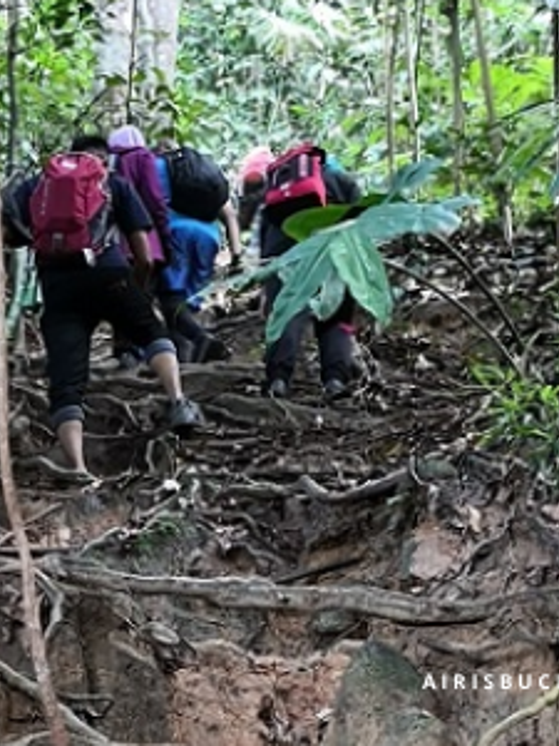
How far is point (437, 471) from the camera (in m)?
5.000
